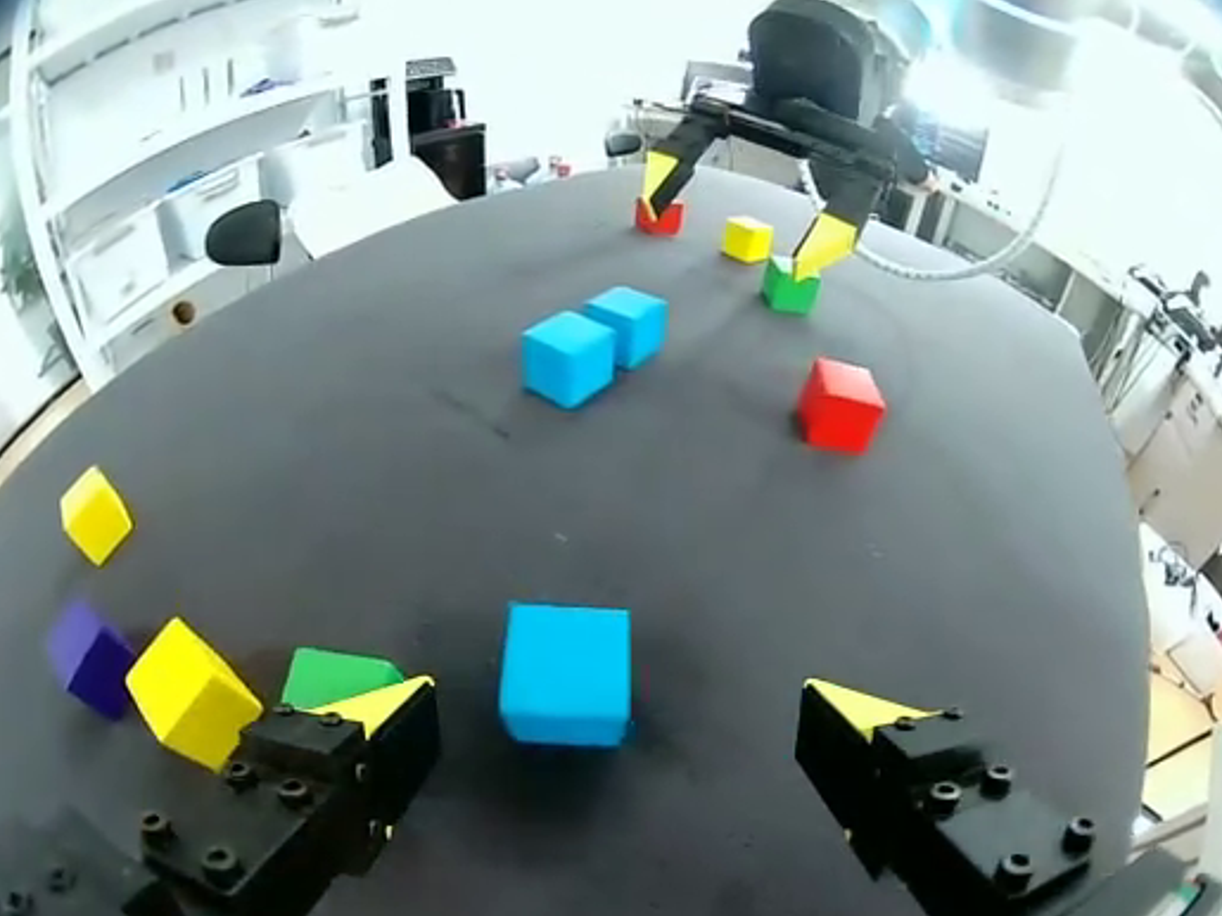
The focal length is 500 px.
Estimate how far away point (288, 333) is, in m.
0.269
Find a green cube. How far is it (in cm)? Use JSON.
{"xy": [321, 677], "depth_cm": 10.5}
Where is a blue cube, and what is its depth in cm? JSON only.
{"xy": [563, 684], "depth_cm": 11.2}
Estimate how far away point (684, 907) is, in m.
0.099
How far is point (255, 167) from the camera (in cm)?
85.0
